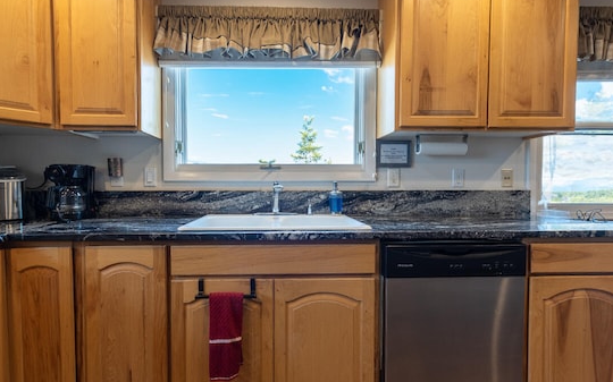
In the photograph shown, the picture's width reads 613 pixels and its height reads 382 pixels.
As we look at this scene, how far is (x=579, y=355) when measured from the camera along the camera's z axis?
5.17 ft

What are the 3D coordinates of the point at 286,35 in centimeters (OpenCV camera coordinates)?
(-11, -83, 185)

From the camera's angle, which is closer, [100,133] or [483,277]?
[483,277]

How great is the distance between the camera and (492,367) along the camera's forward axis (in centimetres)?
151

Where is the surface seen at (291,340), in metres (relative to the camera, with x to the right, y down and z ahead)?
(-0.07, 0.63, 1.45)

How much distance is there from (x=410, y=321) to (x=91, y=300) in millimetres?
1317

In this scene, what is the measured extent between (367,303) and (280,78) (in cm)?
136

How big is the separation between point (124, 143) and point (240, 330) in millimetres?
1258

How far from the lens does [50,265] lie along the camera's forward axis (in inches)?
52.3

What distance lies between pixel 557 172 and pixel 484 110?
0.87 metres

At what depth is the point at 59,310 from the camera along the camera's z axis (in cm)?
134

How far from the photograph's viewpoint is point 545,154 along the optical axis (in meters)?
2.19

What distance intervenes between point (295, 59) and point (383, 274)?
1.24m

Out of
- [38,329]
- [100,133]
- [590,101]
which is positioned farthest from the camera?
[590,101]

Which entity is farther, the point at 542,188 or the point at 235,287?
the point at 542,188

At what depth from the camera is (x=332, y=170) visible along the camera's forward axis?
6.77ft

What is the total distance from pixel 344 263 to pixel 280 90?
1.16m

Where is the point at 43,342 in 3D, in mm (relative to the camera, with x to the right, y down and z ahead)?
(-1073, 621, 1338)

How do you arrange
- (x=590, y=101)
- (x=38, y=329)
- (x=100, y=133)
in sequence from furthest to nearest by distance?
1. (x=590, y=101)
2. (x=100, y=133)
3. (x=38, y=329)

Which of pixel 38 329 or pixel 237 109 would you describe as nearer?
pixel 38 329

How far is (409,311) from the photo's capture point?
1458 millimetres

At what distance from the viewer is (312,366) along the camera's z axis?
1465 mm

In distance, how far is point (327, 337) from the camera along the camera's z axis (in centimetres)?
146
